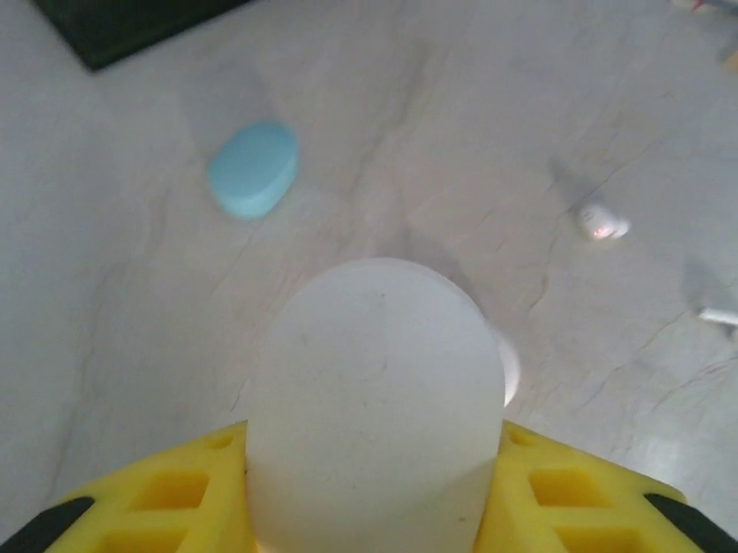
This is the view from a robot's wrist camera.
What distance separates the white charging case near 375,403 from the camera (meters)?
0.066 meters

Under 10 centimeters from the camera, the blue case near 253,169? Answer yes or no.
no

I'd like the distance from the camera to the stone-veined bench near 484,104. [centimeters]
30.8 centimeters

